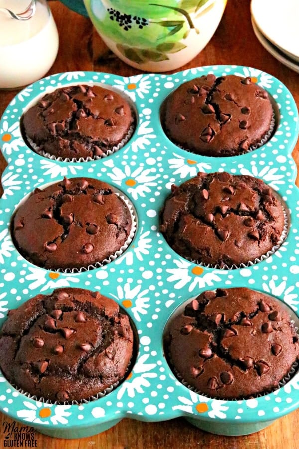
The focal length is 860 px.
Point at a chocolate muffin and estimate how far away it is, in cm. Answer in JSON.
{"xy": [223, 219], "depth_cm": 54.3}
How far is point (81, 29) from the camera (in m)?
0.735
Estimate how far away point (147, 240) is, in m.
0.551
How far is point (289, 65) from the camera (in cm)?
66.9
